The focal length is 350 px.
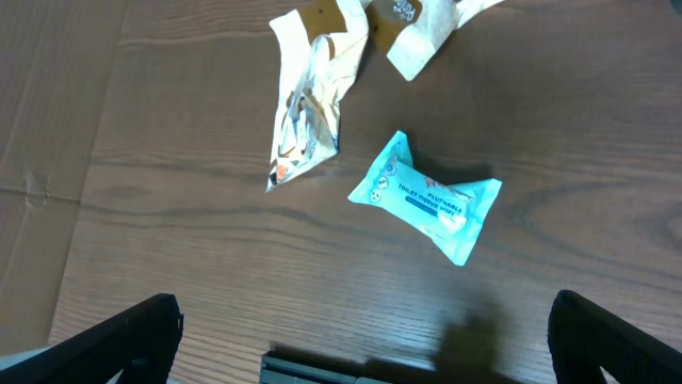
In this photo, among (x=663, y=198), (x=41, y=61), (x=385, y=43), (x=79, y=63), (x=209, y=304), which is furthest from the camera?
(x=79, y=63)

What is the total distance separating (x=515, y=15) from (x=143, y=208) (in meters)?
0.513

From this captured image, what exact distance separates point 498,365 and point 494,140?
0.698ft

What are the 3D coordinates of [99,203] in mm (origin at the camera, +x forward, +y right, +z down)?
(498, -355, 16)

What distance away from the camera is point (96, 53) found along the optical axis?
51.9cm

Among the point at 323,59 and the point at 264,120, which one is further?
the point at 264,120

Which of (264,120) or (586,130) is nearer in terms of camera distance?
(586,130)

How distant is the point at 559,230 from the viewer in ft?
1.036

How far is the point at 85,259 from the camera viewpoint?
1.602 feet

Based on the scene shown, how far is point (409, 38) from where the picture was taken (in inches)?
14.15

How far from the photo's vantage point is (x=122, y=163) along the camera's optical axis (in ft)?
1.634

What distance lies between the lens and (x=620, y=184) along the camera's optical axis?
0.308 meters

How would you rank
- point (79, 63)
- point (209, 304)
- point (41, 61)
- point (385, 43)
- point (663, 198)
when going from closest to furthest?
1. point (663, 198)
2. point (385, 43)
3. point (209, 304)
4. point (41, 61)
5. point (79, 63)

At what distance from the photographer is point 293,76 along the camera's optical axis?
1.392 ft

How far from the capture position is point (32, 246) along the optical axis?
0.461m

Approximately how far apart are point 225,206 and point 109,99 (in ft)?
0.939

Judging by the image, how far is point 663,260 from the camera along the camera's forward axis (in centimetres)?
28.9

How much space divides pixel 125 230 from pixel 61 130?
0.556 feet

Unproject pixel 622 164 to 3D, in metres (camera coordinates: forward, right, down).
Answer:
(0.310, 0.252, -0.025)

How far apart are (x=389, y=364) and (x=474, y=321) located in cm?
9.3

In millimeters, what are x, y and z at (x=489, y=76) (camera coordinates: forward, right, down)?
(360, 152, -121)

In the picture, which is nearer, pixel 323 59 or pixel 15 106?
pixel 323 59

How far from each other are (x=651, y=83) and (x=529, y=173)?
13.3 cm
